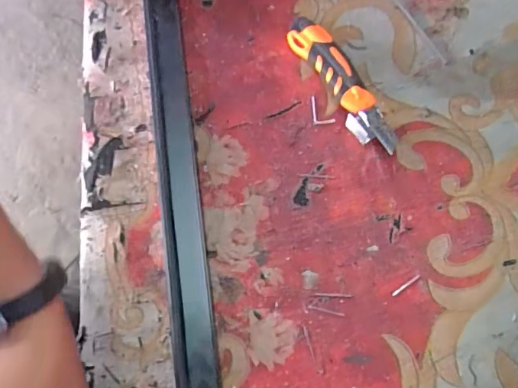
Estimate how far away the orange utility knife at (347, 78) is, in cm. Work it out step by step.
Edges: (295, 18), (392, 155)
True span across the view ~ 19.0 cm
Apparent span = sqrt((392 - 295)**2 + (155 - 18)**2) = 168 px
Focal length ~ 460 px
Depth = focal length * true span / apparent span = 460 * 19.0 / 168 = 52.0 cm
